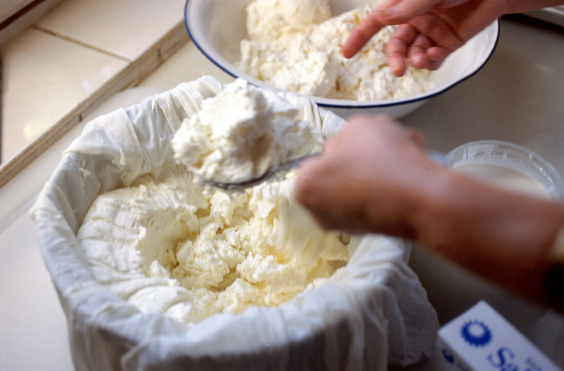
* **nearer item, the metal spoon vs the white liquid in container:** the metal spoon
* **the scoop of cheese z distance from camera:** 39.0 cm
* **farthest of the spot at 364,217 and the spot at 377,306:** the spot at 377,306
